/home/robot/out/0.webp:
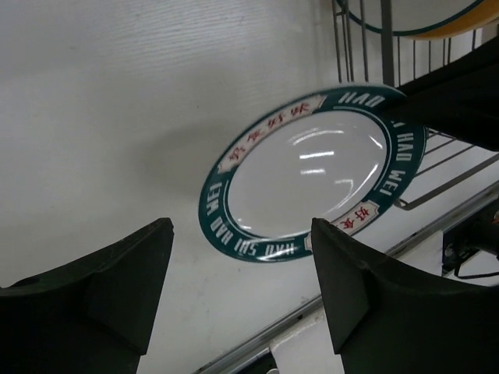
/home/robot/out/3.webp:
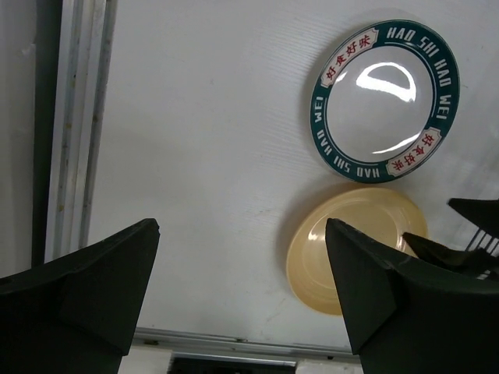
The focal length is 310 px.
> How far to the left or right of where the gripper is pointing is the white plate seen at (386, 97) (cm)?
Something like 16.1cm right.
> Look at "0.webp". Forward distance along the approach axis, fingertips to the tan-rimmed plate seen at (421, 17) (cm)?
22.7cm along the approach axis.
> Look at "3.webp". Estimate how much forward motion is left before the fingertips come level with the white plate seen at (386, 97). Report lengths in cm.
Estimated 22.1cm.
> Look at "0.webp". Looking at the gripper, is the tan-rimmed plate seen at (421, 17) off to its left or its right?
Right, no doubt.
